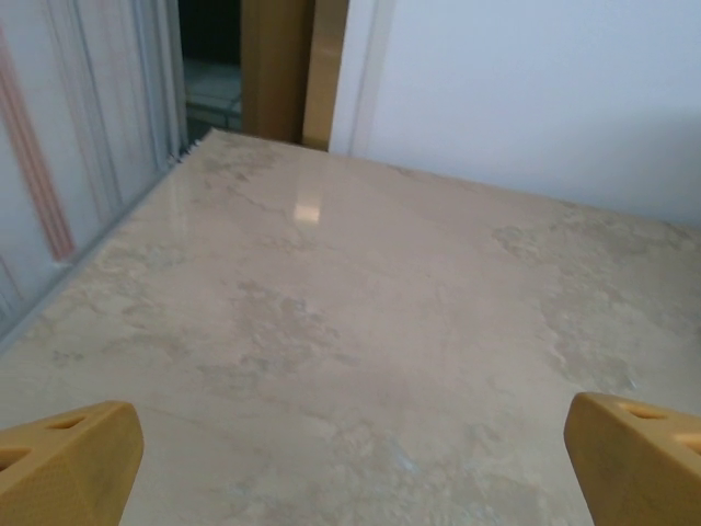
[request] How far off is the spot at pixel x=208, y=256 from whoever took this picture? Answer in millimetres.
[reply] 465
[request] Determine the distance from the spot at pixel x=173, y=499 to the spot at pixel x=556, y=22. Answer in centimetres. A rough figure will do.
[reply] 69
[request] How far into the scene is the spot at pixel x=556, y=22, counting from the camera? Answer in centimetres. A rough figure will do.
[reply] 57
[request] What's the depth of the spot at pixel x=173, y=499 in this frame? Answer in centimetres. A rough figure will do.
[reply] 28
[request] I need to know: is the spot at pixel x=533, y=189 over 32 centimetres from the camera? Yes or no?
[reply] Yes.
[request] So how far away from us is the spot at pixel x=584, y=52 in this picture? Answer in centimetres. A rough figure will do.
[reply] 58
